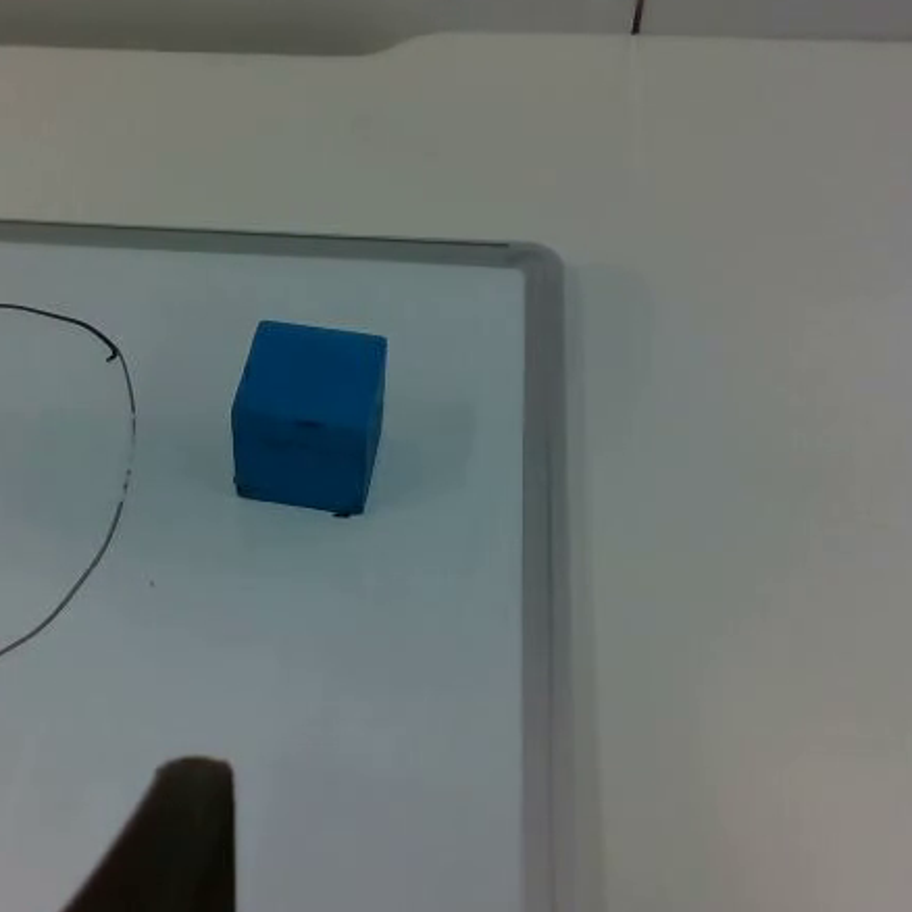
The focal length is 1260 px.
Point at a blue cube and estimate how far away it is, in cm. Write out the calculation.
Position in the image: (305, 417)
Edges: (294, 505), (319, 327)
Size in the image = sqrt((319 - 294)^2 + (505 - 327)^2) = 180 px
Actual size ≈ 6.7 cm
Depth = focal length * actual size / size in the image = 1260 * 6.7 / 180 = 46.9 cm
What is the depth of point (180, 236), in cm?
59.8
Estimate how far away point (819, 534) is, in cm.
47.4
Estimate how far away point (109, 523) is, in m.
0.482
